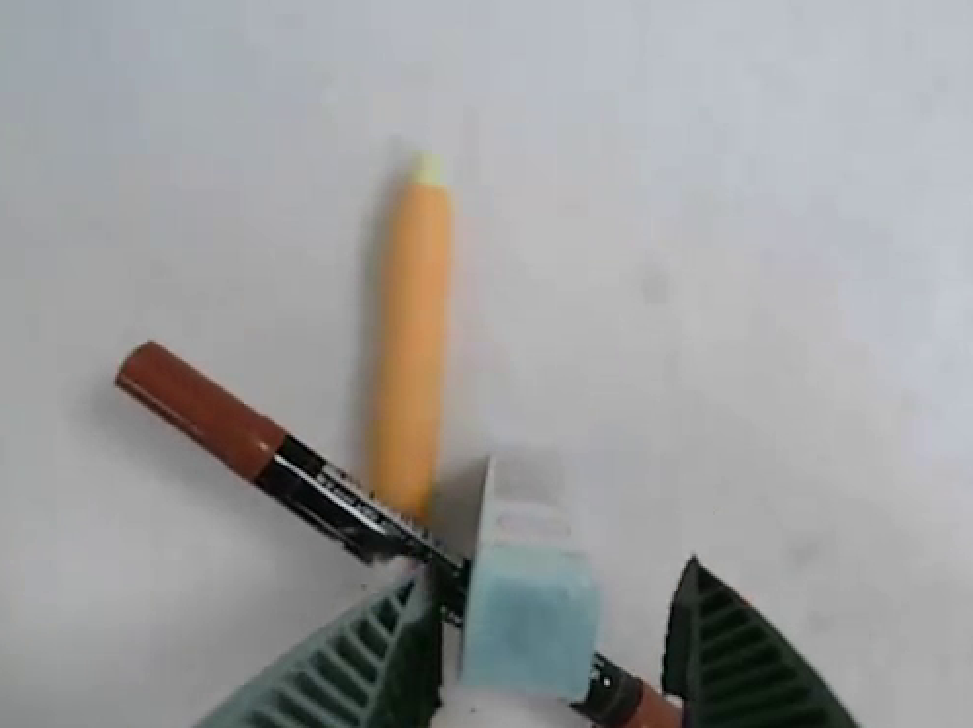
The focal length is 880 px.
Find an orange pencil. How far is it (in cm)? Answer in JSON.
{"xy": [411, 340], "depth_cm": 15.8}
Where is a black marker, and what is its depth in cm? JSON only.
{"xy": [270, 445], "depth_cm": 15.0}
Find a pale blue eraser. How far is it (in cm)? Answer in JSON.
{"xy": [524, 600], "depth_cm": 11.6}
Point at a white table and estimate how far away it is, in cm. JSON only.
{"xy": [846, 202], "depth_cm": 15.3}
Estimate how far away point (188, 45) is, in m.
0.150
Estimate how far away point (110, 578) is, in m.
0.170
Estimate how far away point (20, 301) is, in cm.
15.9
